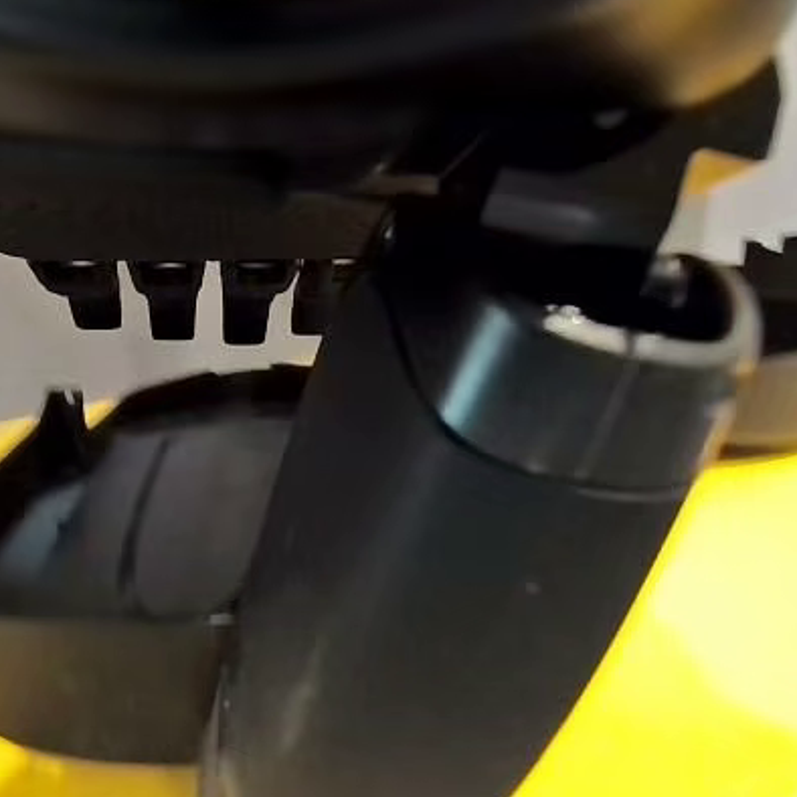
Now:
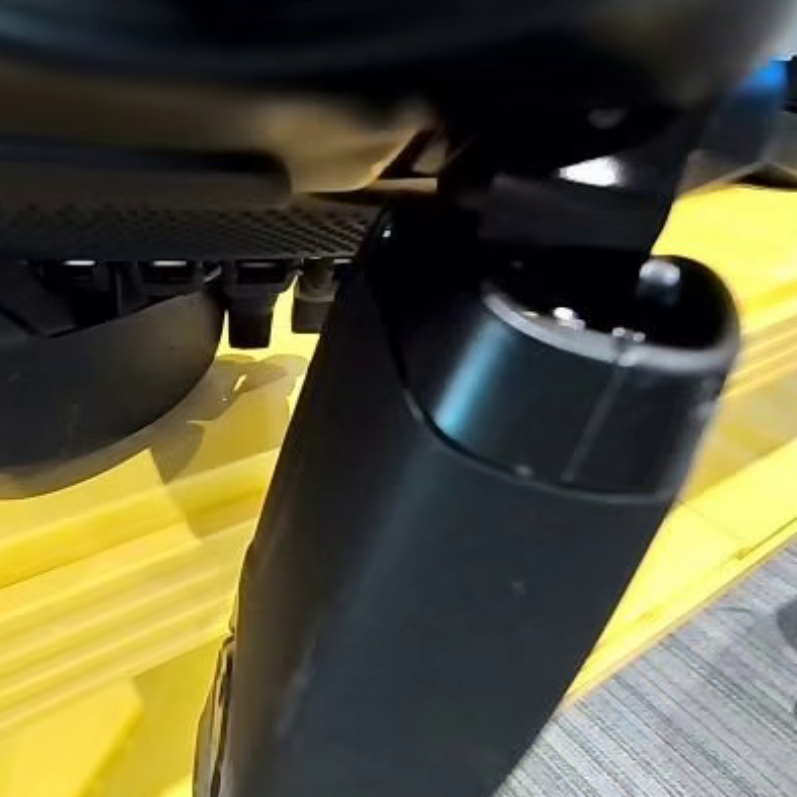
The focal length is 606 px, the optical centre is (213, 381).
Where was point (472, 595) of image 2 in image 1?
on the gripper
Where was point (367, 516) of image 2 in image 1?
on the gripper
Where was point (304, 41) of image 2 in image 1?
on the gripper
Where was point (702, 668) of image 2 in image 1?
out of view
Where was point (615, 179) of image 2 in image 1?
moved
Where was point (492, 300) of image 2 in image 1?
on the gripper
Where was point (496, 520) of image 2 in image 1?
on the gripper
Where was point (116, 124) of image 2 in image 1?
on the gripper
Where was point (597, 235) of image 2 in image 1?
on the gripper
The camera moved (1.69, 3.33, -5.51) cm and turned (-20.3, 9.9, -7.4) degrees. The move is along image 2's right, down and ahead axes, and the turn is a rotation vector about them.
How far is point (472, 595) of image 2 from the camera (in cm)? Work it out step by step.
Match in image 1: it moves with the camera, so can't triangulate
Depth ≈ 5.4 cm
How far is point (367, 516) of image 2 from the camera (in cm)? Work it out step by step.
Match in image 1: it moves with the camera, so can't triangulate
Depth ≈ 5.5 cm
